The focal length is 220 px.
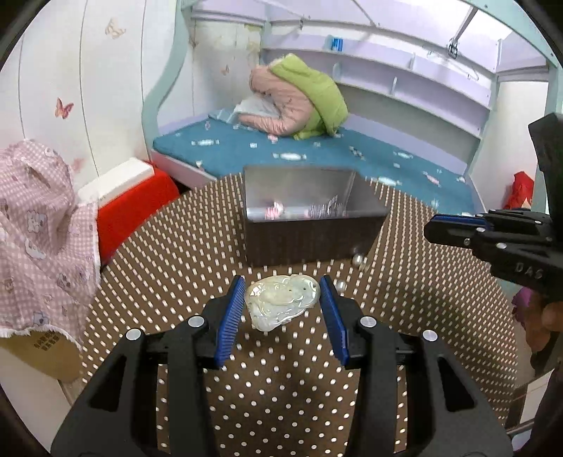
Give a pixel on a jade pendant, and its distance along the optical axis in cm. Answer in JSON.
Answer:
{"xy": [281, 302], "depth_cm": 11.1}

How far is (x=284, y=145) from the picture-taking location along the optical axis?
1.182 m

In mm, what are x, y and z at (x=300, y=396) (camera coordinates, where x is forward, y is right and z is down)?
(131, 15, 134)

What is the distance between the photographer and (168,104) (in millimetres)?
1129

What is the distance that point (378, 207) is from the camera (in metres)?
0.217

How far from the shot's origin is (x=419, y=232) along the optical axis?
28.7 centimetres

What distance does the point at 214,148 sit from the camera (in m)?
1.095

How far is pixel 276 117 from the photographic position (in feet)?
4.077

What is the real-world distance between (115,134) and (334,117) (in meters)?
1.394

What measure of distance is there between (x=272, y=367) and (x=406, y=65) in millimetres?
1758

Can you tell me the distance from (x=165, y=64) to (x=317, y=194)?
142.3 cm

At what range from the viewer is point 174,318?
0.555 feet

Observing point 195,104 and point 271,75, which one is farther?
point 195,104

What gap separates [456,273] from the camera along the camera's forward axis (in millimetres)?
228

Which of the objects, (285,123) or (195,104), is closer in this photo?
(285,123)

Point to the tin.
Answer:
[309, 214]

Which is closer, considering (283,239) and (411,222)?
(283,239)

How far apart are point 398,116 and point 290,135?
0.853 m

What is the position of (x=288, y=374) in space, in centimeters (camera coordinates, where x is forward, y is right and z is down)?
(14.6, 0.5, 12.0)
